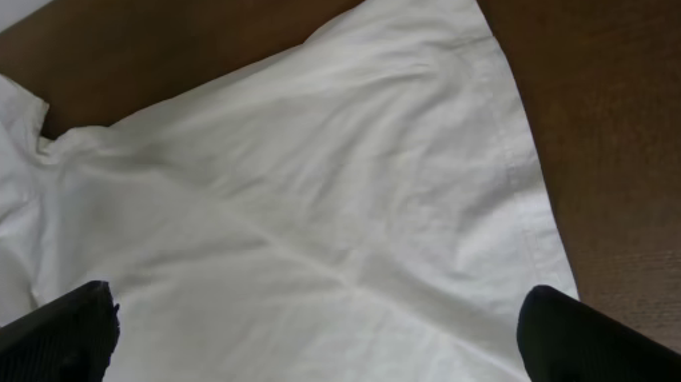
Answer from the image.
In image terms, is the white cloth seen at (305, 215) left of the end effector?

Yes.

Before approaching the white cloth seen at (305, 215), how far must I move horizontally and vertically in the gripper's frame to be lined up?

The gripper should go 1.2 cm to the left and 11.9 cm down.

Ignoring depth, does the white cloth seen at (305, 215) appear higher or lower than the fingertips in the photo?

The white cloth seen at (305, 215) is higher in the photo.

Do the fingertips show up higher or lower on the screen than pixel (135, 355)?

In the photo, the fingertips appear higher than pixel (135, 355).

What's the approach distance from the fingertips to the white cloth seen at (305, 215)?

Around 21.5 cm to go.

